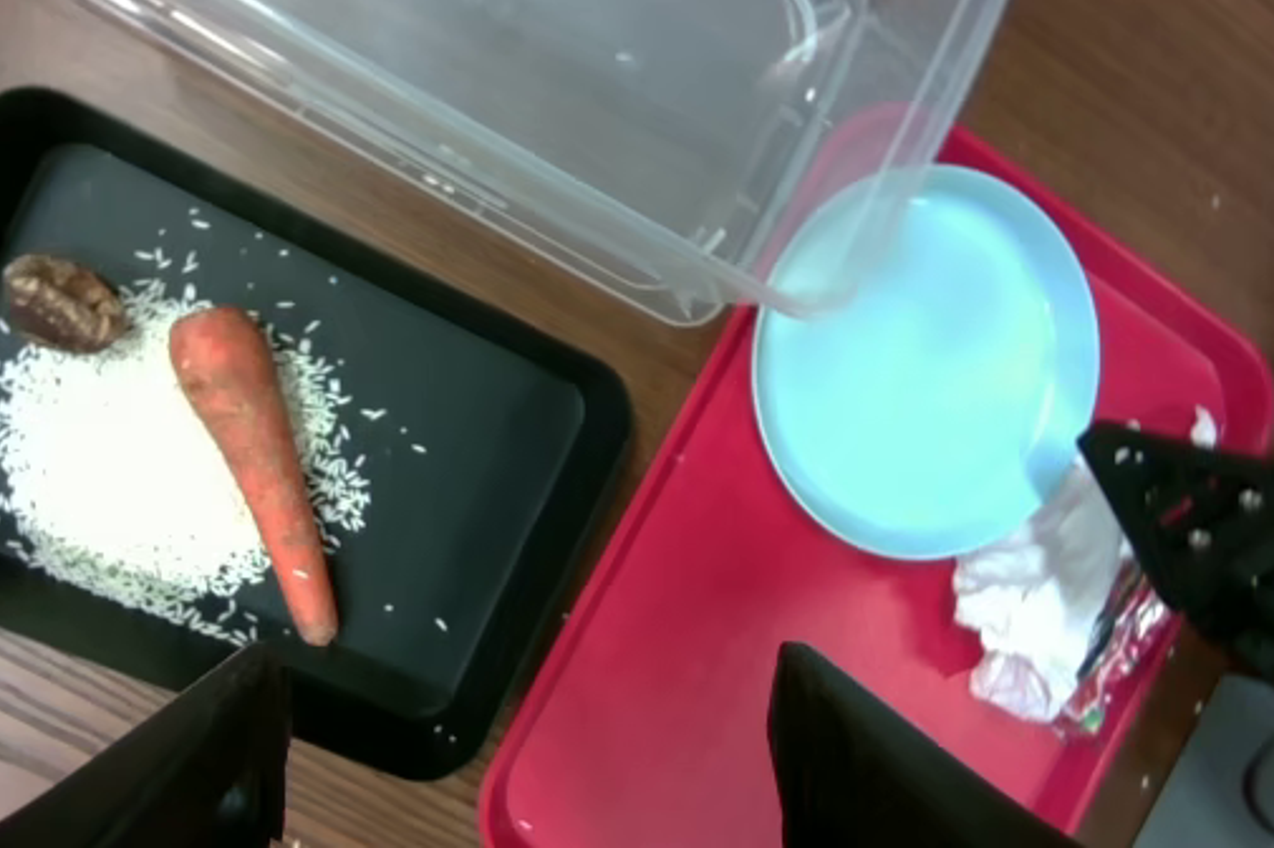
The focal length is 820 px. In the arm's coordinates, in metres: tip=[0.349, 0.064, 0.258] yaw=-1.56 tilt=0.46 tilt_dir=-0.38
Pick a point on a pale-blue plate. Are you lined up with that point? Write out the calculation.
Pale-blue plate: pixel (924, 384)
Spot straight below the gripper: (421, 455)
Error right in the image ≈ 0.243 m
Error up in the image ≈ 0.032 m
Image right, in the arm's axes = (cos(yaw), sin(yaw)) = (cos(-1.56), sin(-1.56)) = (0.011, -1.000)
Image up, in the arm's axes = (-sin(yaw), cos(yaw)) = (1.000, 0.011)
Move = error right × image right + error up × image up = 0.243 × (0.011, -1.000) + 0.032 × (1.000, 0.011) = (0.035, -0.243) m
Goal = tip + move = (0.349, 0.064) + (0.035, -0.243) = (0.384, -0.179) m
Distance to move = √(0.035² + (-0.243)²) = 0.246 m
Lined up (within 0.02 m)? 0.246 ≥ 0.02, so no
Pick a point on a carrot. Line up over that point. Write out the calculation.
Carrot: pixel (223, 364)
Spot straight below the gripper: (421, 455)
Error right in the image ≈ -0.076 m
Error up in the image ≈ 0.039 m
Image right, in the arm's axes = (cos(yaw), sin(yaw)) = (cos(-1.56), sin(-1.56)) = (0.011, -1.000)
Image up, in the arm's axes = (-sin(yaw), cos(yaw)) = (1.000, 0.011)
Move = error right × image right + error up × image up = -0.076 × (0.011, -1.000) + 0.039 × (1.000, 0.011) = (0.038, 0.076) m
Goal = tip + move = (0.349, 0.064) + (0.038, 0.076) = (0.387, 0.140) m
Distance to move = √(0.038² + 0.076²) = 0.085 m
Already lined up (within 0.02 m)? 0.085 ≥ 0.02, so no
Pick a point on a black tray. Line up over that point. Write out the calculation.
Black tray: pixel (61, 182)
Spot straight below the gripper: (421, 455)
Error right in the image ≈ -0.144 m
Error up in the image ≈ 0.112 m
Image right, in the arm's axes = (cos(yaw), sin(yaw)) = (cos(-1.56), sin(-1.56)) = (0.011, -1.000)
Image up, in the arm's axes = (-sin(yaw), cos(yaw)) = (1.000, 0.011)
Move = error right × image right + error up × image up = -0.144 × (0.011, -1.000) + 0.112 × (1.000, 0.011) = (0.110, 0.145) m
Goal = tip + move = (0.349, 0.064) + (0.110, 0.145) = (0.459, 0.209) m
Distance to move = √(0.110² + 0.145²) = 0.182 m
Already lined up (within 0.02 m)? 0.182 ≥ 0.02, so no
